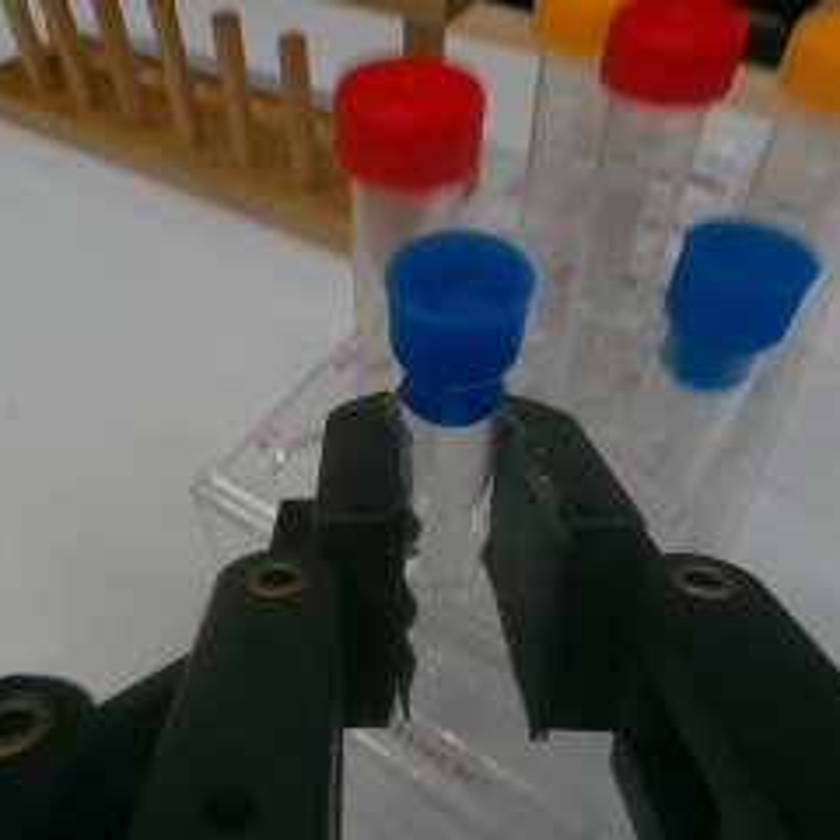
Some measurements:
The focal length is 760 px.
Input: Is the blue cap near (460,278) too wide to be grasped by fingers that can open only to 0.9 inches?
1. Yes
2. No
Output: 2
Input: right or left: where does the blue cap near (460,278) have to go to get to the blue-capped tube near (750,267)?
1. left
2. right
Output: 2
